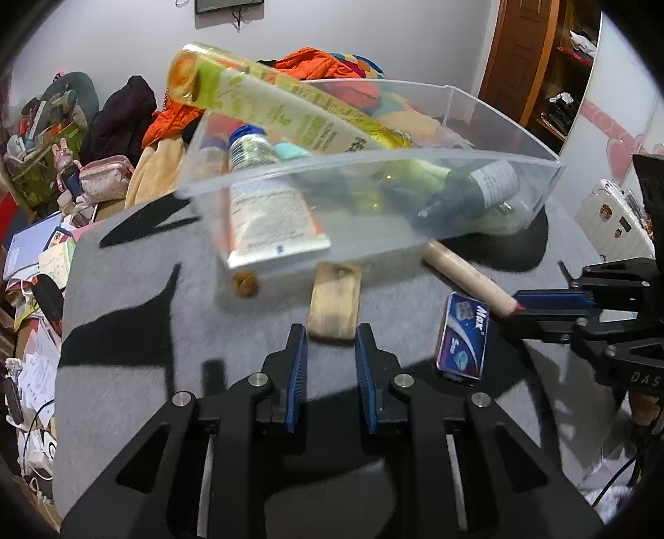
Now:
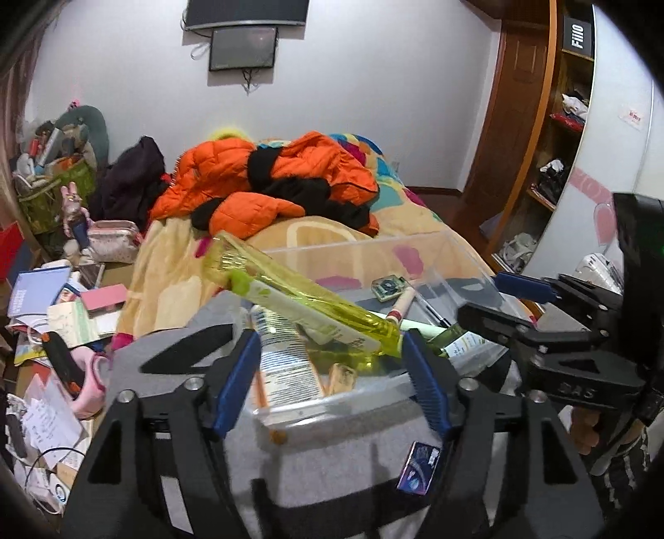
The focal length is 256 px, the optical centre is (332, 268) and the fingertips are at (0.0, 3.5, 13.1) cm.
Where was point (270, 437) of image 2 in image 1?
[233, 286]
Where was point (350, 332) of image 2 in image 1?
[346, 128]
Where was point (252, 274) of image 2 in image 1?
[224, 65]
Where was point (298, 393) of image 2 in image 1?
[277, 223]
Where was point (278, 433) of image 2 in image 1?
[246, 280]
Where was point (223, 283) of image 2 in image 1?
[189, 90]
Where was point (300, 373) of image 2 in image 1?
[281, 199]
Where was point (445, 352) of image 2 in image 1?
[472, 179]
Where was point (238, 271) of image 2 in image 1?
[207, 62]
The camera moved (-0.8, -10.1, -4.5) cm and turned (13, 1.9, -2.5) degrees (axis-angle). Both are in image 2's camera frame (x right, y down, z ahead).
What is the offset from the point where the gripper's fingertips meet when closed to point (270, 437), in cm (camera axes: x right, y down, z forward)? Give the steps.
In image 1: (233, 286)
Lens distortion: too large to triangulate
Depth ~ 17.2 cm
Right of the camera ~ -5.1 cm
Down from the camera ~ 14.0 cm
From the fingertips = (right, down, depth) - fingertips = (-5.1, 14.0, 17.2) - (0.0, 3.5, 13.1) = (-5.1, 10.5, 4.1) cm
Is that point where the fingertips would close? no
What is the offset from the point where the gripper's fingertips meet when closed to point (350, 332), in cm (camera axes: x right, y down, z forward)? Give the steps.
In image 1: (346, 128)
Lens distortion: too large to triangulate
Depth ~ 19.9 cm
Right of the camera ~ 1.5 cm
Down from the camera ~ 5.1 cm
From the fingertips = (right, down, depth) - fingertips = (1.5, 5.1, 19.9) - (0.0, 3.5, 13.1) = (1.5, 1.6, 6.8) cm
Is that point where the fingertips would close? no
